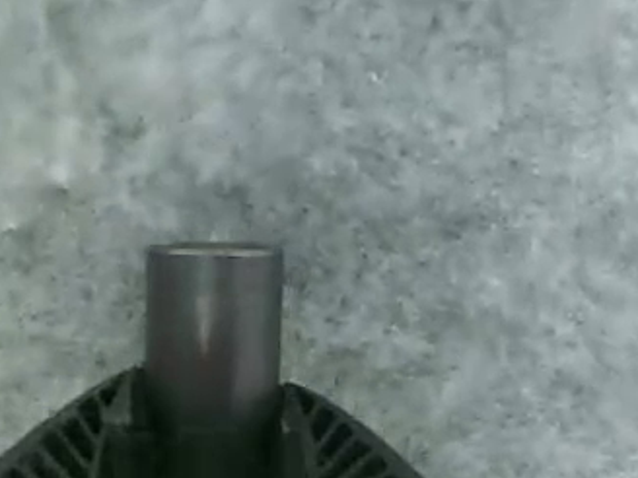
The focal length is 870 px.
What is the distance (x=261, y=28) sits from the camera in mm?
145

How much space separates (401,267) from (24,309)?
6.1 centimetres

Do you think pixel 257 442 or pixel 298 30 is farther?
pixel 298 30

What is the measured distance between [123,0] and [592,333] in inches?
3.69

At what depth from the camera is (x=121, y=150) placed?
14.0cm

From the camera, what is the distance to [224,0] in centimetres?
14.5

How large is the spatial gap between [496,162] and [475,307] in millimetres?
24

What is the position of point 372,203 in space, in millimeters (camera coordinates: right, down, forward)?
(9, -6, 144)

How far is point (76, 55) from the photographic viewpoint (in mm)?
141

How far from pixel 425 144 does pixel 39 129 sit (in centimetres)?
6.3

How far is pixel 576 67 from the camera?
0.150 meters

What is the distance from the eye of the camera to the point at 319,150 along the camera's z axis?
14.4cm

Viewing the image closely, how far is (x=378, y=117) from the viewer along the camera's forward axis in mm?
146

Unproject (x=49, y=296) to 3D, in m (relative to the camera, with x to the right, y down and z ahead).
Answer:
(-0.043, 0.009, 0.136)

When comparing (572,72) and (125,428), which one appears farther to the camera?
(572,72)

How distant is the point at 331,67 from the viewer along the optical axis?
14.6 cm

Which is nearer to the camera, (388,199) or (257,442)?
(257,442)

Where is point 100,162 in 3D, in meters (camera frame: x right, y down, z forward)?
(-0.035, -0.012, 0.139)

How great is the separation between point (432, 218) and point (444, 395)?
0.094 feet

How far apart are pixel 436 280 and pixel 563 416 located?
3.0 cm

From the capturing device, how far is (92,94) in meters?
0.141
